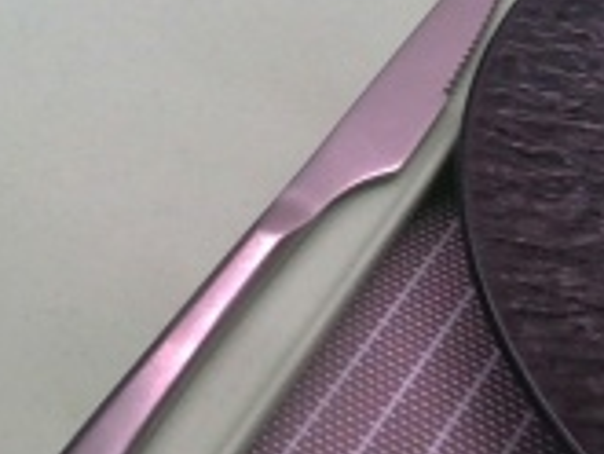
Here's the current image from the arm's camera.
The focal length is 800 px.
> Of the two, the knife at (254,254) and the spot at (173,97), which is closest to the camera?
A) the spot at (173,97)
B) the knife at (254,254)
B
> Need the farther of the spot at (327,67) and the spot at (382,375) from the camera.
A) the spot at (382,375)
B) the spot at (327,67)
B
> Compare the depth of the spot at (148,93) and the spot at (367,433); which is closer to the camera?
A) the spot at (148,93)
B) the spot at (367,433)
B
